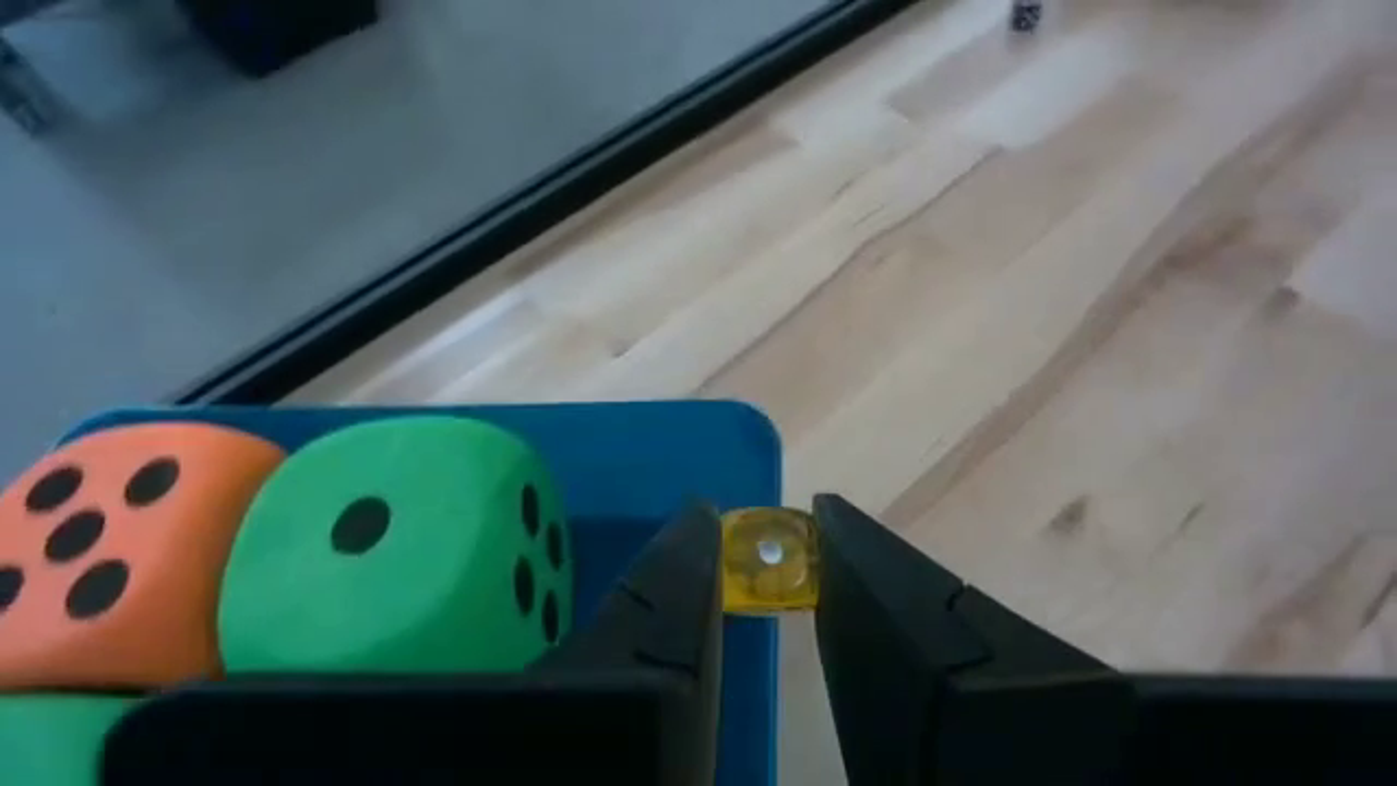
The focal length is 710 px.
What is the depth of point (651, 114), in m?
0.395
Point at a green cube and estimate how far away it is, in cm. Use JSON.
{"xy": [400, 570], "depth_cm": 18.5}
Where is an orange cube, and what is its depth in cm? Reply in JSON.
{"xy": [123, 511], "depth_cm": 20.3}
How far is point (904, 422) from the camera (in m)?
0.286
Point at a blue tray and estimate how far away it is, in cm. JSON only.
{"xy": [638, 457], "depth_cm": 23.3}
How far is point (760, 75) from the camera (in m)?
0.413
